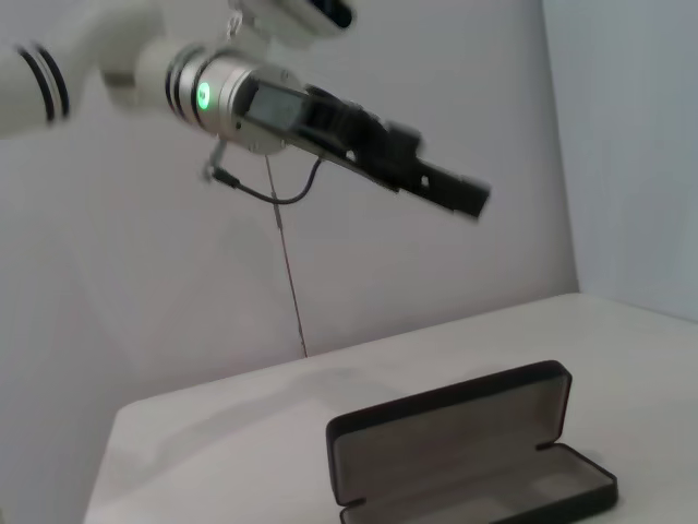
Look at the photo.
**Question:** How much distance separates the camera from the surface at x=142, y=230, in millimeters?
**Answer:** 704 mm.

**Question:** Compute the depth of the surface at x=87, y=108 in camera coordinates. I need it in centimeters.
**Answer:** 66.9 cm.

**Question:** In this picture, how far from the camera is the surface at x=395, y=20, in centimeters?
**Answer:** 73.2 cm.

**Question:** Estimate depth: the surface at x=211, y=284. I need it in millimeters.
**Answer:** 732 mm.

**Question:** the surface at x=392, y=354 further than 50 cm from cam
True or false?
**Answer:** True.

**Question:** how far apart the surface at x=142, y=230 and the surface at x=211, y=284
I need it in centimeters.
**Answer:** 9.2 cm.

